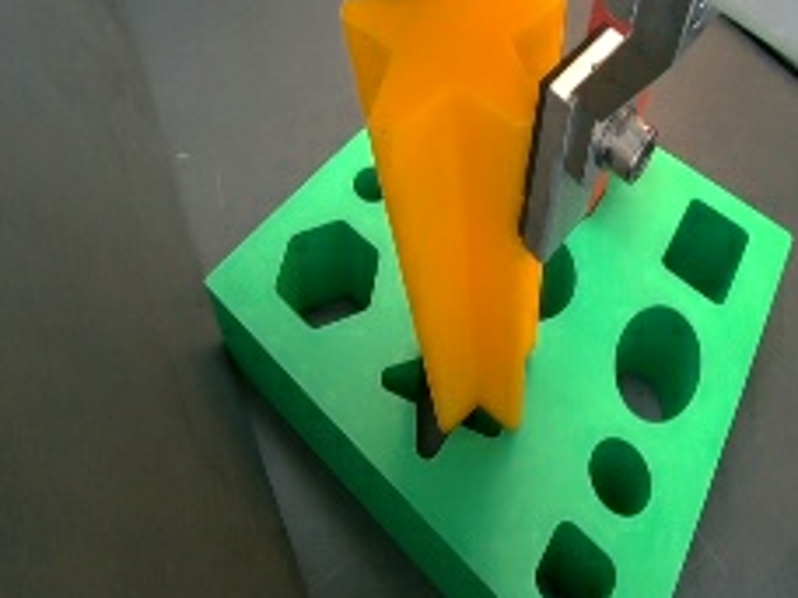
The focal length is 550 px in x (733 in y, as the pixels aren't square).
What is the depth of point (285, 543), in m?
0.256
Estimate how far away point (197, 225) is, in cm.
35.2
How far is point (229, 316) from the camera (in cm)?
26.9
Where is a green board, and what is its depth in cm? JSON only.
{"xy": [565, 540], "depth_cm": 23.4}
